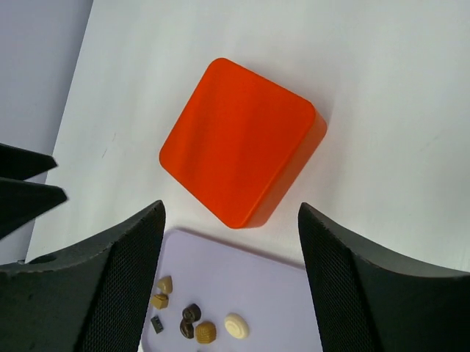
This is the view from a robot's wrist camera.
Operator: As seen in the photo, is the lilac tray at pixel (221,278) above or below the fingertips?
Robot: The lilac tray at pixel (221,278) appears below the fingertips in the photo.
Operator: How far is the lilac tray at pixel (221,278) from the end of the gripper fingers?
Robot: The lilac tray sits 311 millimetres from the gripper's fingertips.
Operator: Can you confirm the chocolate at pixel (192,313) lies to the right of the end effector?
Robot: no
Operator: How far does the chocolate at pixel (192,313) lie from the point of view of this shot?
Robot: In this image, the depth of the chocolate at pixel (192,313) is roughly 433 millimetres.
